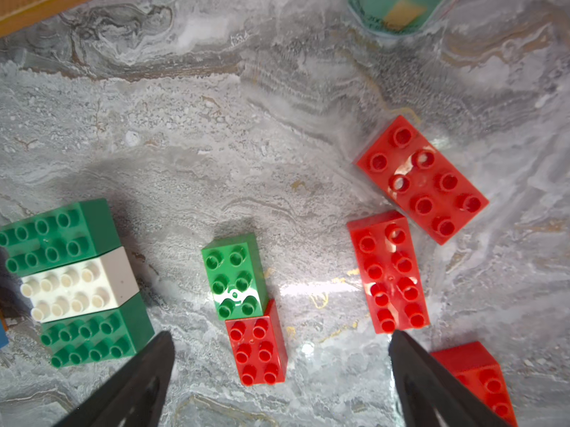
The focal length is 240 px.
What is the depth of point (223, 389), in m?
0.20
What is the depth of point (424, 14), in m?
0.11
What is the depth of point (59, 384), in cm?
22.4
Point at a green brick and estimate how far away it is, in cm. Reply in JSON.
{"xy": [234, 276], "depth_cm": 15.4}
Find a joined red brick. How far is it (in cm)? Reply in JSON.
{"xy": [256, 347], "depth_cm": 16.3}
